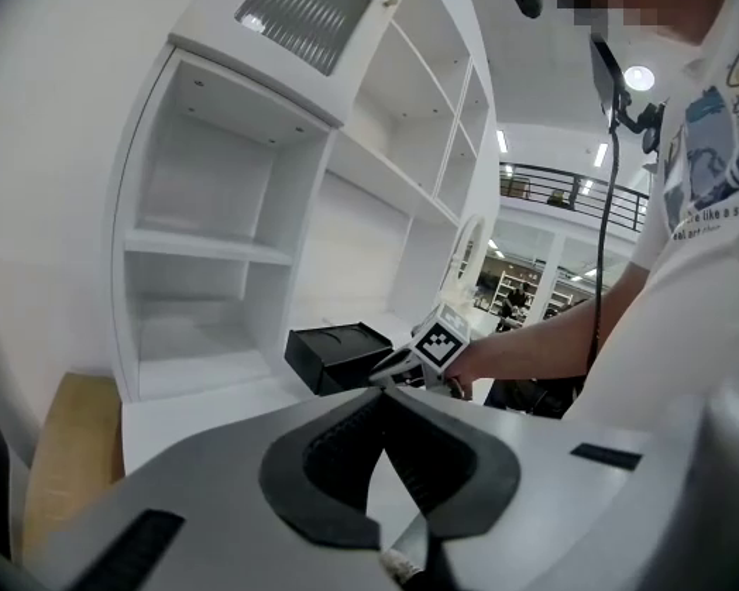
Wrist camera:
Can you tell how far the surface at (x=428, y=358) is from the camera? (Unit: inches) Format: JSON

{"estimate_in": 11.9}

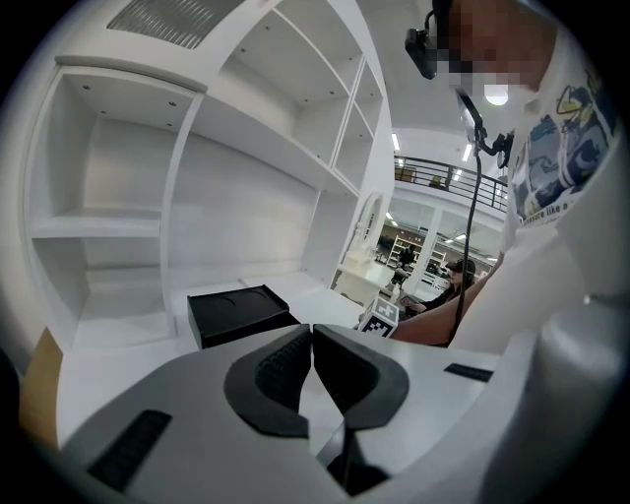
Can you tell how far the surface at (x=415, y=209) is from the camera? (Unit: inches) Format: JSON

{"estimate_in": 138.2}

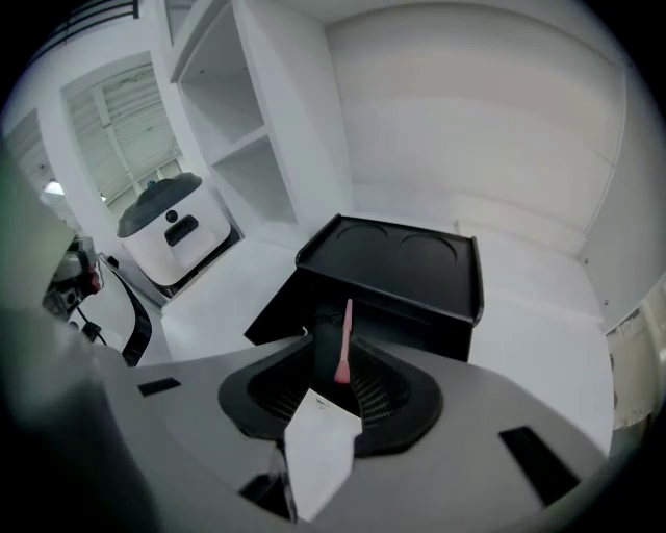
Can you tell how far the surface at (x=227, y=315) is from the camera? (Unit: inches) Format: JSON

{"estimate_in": 10.5}

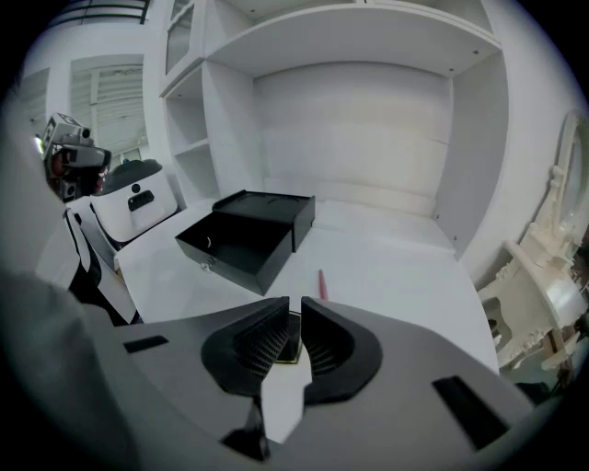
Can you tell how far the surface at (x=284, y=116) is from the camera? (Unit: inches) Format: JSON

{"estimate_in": 16.4}

